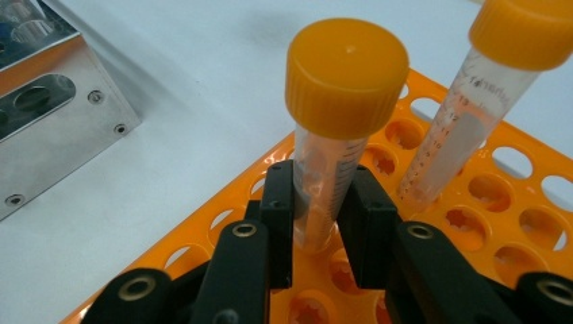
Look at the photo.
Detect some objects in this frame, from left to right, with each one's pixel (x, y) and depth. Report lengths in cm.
1. silver metal box: [60, 108]; 16.2 cm
2. orange tube rack: [506, 224]; 11.8 cm

